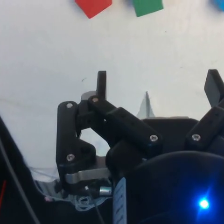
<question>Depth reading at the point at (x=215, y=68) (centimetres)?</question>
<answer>64.8 centimetres</answer>
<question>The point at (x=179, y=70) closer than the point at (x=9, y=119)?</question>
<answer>Yes</answer>
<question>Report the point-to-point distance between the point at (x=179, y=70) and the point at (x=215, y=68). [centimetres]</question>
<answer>8.1 centimetres</answer>
